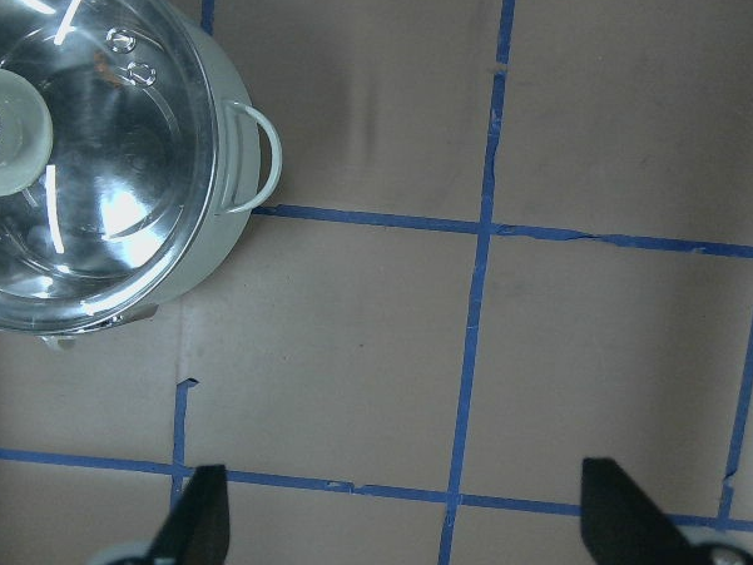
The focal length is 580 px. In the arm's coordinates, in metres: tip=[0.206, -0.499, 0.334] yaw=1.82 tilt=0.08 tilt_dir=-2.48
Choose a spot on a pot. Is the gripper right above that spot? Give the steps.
Pot: at (108, 120)
Where the gripper would land: (385, 315)
Gap right in the picture ~ -0.209 m
Gap up in the picture ~ 0.160 m
Picture right, in the arm's axes = (cos(yaw), sin(yaw)) = (cos(1.82), sin(1.82)) = (-0.247, 0.969)
Picture up, in the arm's axes = (-sin(yaw), cos(yaw)) = (-0.969, -0.247)
Move = gap right * picture right + gap up * picture up = -0.209 * (-0.247, 0.969) + 0.160 * (-0.969, -0.247) = (-0.103, -0.242) m
Target = tip + move = (0.206, -0.499) + (-0.103, -0.242) = (0.103, -0.741) m
Distance to move = sqrt((-0.103)**2 + (-0.242)**2) = 0.263 m
Lined up (within 0.02 m)? 0.263 >= 0.02, so no
